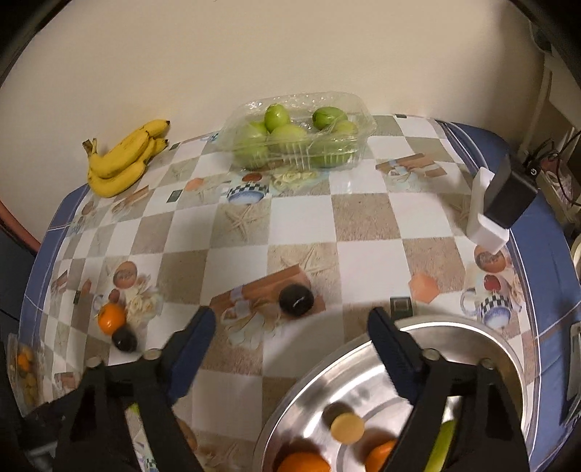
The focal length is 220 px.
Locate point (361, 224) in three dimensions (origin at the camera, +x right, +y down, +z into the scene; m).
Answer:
(0.072, -0.026, 0.215)

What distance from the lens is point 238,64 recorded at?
0.258m

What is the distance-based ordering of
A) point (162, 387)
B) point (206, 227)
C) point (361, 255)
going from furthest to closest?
point (206, 227)
point (361, 255)
point (162, 387)

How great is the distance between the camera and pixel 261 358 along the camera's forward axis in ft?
0.549

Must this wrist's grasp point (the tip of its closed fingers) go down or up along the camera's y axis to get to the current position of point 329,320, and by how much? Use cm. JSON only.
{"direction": "down", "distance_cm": 2.2}

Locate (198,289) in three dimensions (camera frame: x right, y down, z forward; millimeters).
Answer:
(-90, 39, 207)

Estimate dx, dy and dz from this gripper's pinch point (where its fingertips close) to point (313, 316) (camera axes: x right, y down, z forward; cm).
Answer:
(1.9, 1.9, 4.9)

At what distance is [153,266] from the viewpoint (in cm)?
23.0

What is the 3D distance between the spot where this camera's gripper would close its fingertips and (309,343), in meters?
0.057

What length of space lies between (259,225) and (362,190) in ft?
0.401

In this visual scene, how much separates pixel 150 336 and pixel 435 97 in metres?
0.553

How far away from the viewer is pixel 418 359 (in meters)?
0.065

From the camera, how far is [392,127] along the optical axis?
0.291m

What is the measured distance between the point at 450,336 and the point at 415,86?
38.2cm

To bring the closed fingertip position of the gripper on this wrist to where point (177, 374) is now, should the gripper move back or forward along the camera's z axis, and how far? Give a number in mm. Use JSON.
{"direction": "back", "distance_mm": 65}

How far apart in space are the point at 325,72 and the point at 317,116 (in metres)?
0.097

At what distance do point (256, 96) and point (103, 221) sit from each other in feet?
1.156

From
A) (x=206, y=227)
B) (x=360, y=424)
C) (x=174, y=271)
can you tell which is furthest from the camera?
(x=206, y=227)

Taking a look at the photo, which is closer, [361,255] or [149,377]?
[149,377]

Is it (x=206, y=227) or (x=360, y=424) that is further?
(x=206, y=227)

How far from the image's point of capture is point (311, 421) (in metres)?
0.132

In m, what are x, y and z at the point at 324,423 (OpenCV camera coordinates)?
(0.027, 0.134, 0.131)

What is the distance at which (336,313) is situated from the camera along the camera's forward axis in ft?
0.580

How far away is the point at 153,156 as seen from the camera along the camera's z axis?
0.366m

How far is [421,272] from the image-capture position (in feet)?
0.590

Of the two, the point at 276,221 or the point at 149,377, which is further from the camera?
the point at 276,221

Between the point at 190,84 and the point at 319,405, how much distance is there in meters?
0.470
